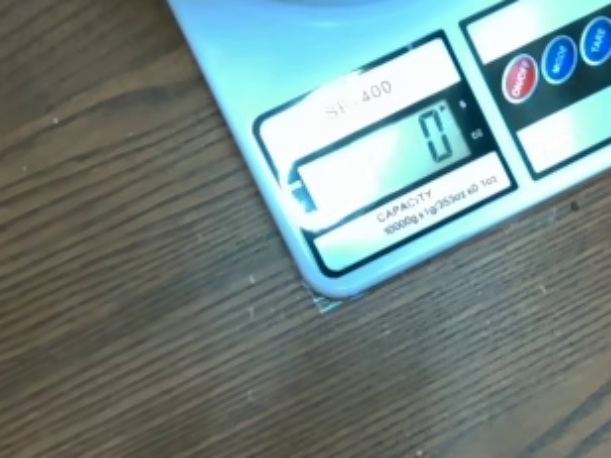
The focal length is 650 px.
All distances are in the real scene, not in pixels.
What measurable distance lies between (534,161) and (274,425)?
120 millimetres

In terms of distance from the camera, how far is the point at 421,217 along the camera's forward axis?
0.664ft

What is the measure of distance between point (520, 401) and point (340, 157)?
0.327 ft

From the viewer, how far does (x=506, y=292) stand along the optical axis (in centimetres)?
21.1

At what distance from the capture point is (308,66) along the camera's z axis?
20.7 centimetres

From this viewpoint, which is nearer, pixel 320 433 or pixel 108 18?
pixel 320 433

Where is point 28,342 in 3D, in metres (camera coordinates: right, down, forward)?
(-0.092, 0.038, 0.221)

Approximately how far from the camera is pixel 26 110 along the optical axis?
9.23 inches

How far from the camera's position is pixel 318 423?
0.687 ft

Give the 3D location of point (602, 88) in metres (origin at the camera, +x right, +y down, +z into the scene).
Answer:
(0.096, -0.045, 0.203)

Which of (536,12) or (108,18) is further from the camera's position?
(108,18)

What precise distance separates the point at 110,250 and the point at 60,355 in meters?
0.038

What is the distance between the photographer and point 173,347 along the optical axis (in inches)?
8.53

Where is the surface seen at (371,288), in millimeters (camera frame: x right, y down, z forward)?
(23, 20, 215)

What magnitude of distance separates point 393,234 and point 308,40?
0.067m

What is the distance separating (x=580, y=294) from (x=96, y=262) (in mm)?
164

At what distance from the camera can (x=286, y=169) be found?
20.5 cm

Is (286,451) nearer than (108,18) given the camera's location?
Yes

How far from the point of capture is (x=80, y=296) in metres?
0.222

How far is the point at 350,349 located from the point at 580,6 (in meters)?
0.134

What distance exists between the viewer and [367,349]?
21.2cm
